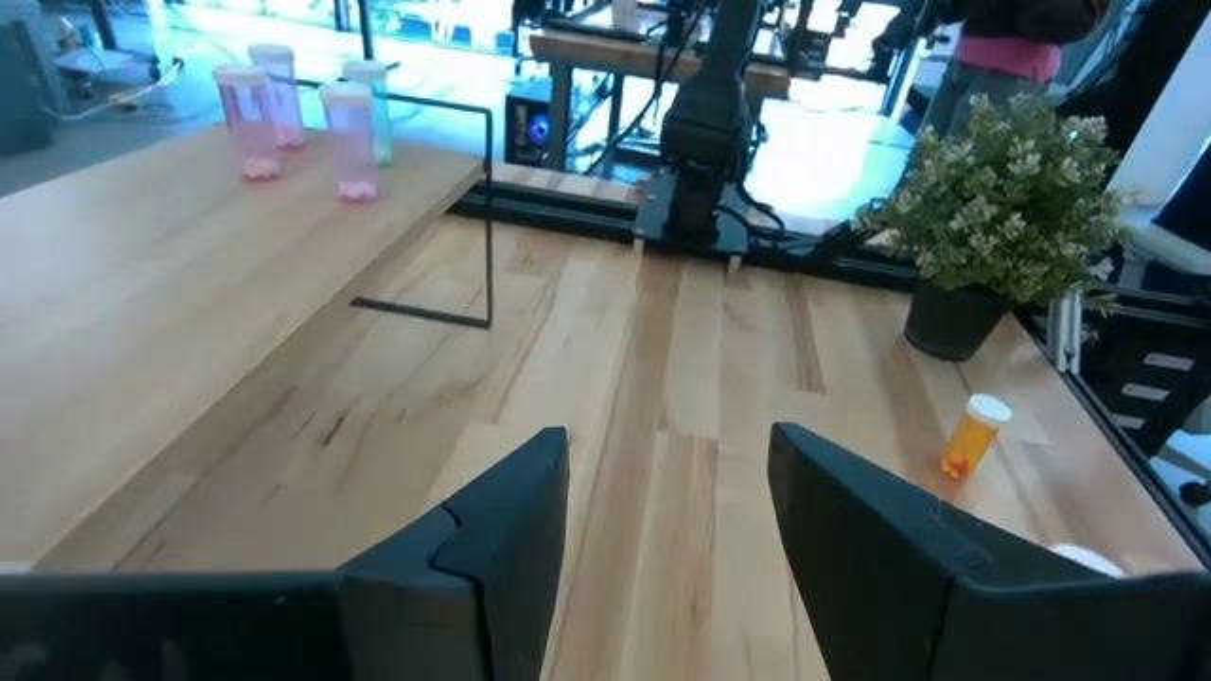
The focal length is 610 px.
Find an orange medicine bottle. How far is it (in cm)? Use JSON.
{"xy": [986, 415], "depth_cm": 40.5}
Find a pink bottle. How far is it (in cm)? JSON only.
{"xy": [241, 78], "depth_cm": 33.5}
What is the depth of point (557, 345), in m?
0.517
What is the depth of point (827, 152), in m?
3.213
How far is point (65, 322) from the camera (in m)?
0.235
